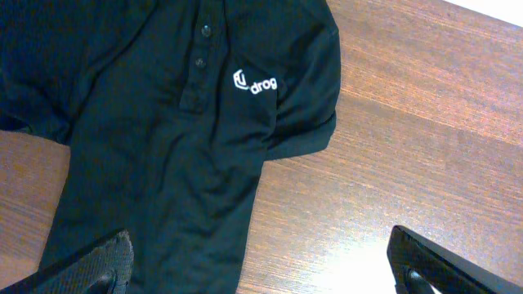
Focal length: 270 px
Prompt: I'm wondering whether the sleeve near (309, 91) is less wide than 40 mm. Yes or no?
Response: no

